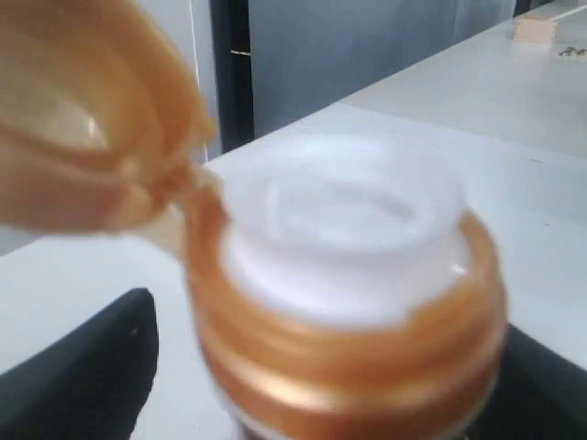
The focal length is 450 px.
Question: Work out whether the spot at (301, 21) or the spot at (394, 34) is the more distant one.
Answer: The more distant is the spot at (394, 34).

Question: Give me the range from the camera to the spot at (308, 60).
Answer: Depth: 48.2 in.

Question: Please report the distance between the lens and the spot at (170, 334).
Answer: Roughly 14.1 in.

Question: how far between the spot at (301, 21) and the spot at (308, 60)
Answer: Best guess: 4.2 in.

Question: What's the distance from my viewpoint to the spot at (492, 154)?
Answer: The spot at (492, 154) sits about 24.6 in away.

